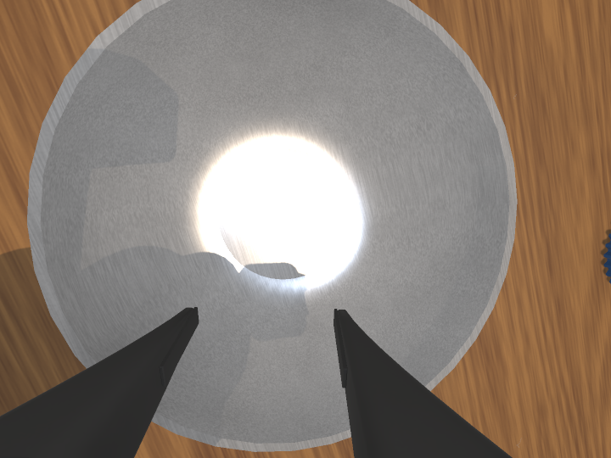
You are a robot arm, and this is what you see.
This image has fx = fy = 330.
State the distance between the gripper fingertips and the bowl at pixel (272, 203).
48 mm
how far ahead along the gripper direction is the spot at pixel (543, 343)
54 mm
Is the spot at pixel (372, 168) further left than the gripper is?
no
tell me up or down in the wrist image to point at the spot at pixel (372, 168)
up
How far are the pincers' tips from the spot at pixel (176, 96)?
83 mm
side-to-side offset of the spot at pixel (543, 343) from fingertips
right by 151 mm
How far forward, along the gripper's axis, is the spot at pixel (372, 168) from the tips of the jaws?
43 mm
wrist view, how much up or down to line the jaws with the spot at pixel (543, 343)?
down by 54 mm
